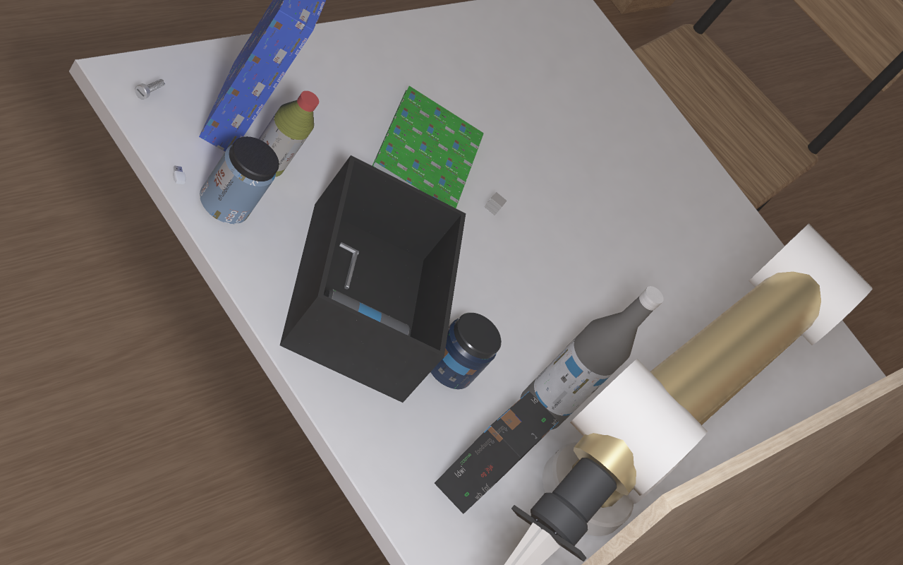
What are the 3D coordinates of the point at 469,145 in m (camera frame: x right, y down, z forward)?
(0.030, -0.231, 2.869)

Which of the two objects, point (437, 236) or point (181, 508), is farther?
point (181, 508)

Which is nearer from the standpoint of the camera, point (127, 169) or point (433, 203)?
point (433, 203)

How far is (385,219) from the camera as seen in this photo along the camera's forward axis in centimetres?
259.9

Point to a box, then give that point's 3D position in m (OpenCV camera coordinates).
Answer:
[260,68], at (-0.276, -0.309, 2.452)

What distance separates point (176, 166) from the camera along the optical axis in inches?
97.90

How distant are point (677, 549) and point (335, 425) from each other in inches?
20.22

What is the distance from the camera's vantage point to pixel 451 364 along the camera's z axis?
97.44 inches

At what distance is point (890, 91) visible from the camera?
523.3 cm

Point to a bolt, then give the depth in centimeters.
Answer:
[147, 89], 253.2 centimeters

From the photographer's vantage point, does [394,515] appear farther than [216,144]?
No

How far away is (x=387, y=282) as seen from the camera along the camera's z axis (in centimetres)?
257.7

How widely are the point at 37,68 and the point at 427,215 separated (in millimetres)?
1182

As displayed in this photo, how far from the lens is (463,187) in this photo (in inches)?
110.05

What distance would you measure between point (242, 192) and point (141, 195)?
3.163ft

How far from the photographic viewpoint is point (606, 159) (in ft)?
10.084

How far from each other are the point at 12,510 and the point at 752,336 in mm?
1314

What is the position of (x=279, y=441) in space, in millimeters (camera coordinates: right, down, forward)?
(-318, 295, 3143)

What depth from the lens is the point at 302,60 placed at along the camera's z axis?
9.175 ft
